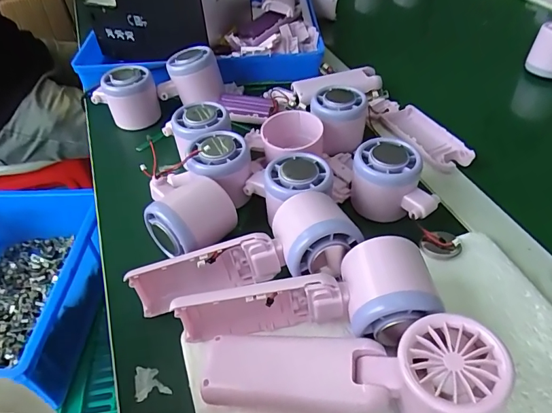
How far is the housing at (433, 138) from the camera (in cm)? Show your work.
Opposite edges: (391, 112), (464, 166)
True size ≈ 9.6 cm
Size in the image = sqrt((464 - 391)^2 + (166 - 112)^2) = 91 px
Focal length ≈ 430 px
Depth = focal length * true size / size in the image = 430 * 9.6 / 91 = 45.4 cm
